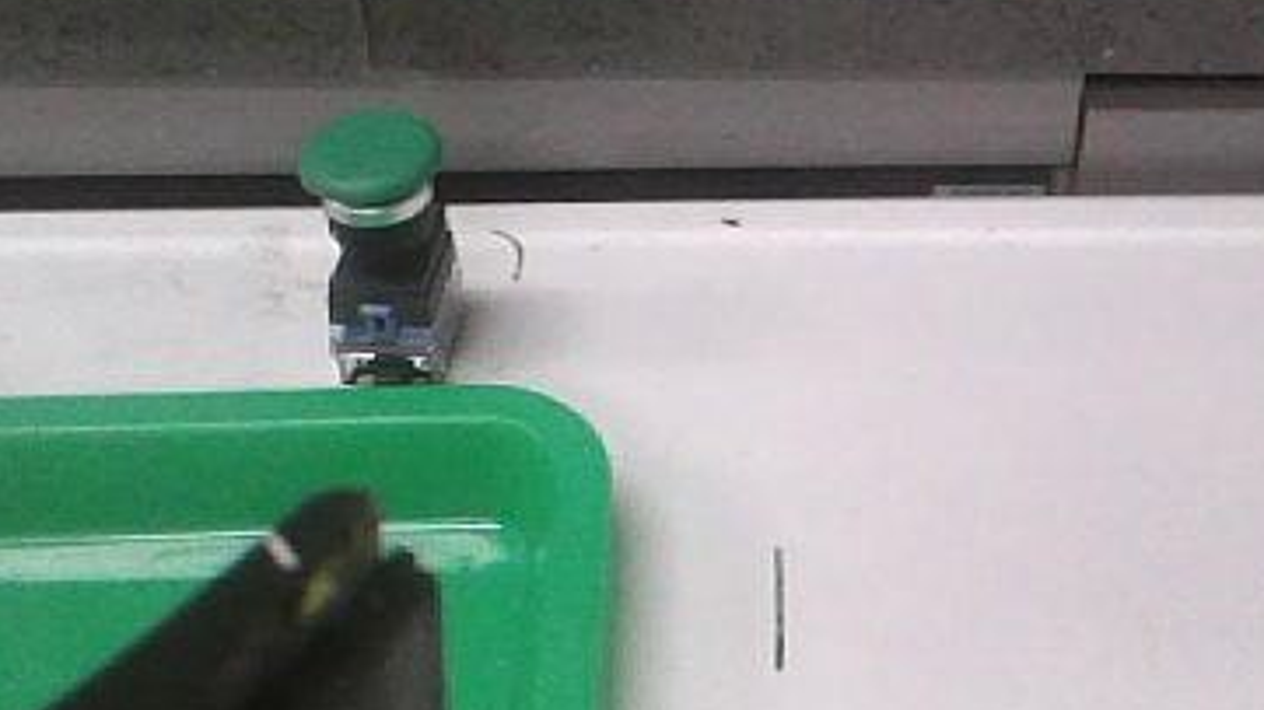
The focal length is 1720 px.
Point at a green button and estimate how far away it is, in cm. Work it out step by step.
Pixel: (376, 155)
Edge pixels: (302, 159), (439, 159)
Size in pixels = 439 − 302 = 137 px
Real size ≈ 3.6 cm
Distance = focal length × real size ÷ size in pixels = 1720 × 3.6 ÷ 137 = 45.2 cm
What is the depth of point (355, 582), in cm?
10.2
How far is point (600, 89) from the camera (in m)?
0.555
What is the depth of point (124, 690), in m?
0.087
